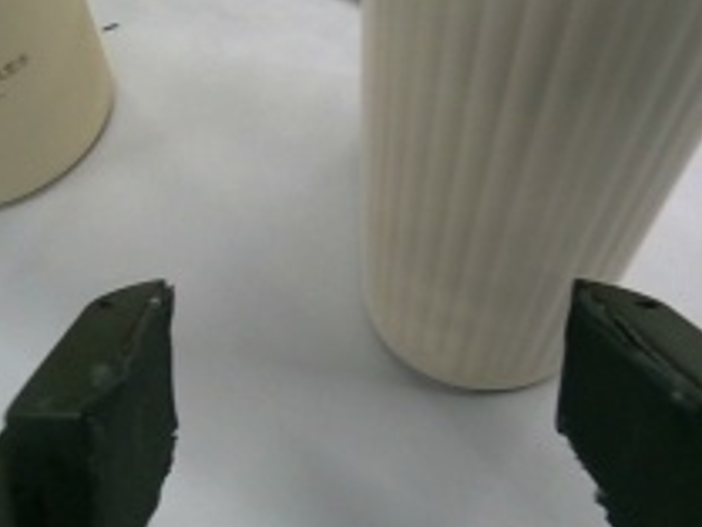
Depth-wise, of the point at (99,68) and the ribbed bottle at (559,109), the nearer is the ribbed bottle at (559,109).
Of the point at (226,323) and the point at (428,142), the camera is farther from the point at (226,323).
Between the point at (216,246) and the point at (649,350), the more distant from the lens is the point at (216,246).
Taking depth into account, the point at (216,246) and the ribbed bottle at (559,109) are 11.4cm apart.
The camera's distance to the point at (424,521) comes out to 15.2cm.
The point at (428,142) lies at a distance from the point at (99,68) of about 13.1cm.
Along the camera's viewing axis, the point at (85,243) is 19.3cm out.
